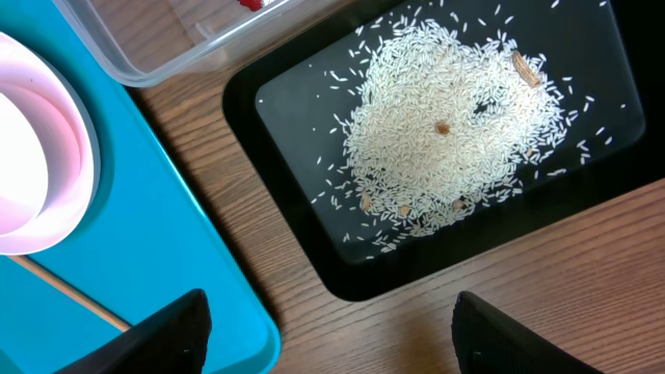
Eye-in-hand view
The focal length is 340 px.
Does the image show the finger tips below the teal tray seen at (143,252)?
yes
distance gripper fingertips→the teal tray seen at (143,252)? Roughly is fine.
11 in
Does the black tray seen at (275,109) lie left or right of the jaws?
left
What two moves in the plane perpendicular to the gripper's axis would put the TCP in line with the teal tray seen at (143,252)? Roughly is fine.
left 7 in; down 4 in
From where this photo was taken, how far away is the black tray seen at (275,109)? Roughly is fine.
10 in
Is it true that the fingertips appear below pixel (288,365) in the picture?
no
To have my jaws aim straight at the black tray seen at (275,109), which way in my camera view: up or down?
up
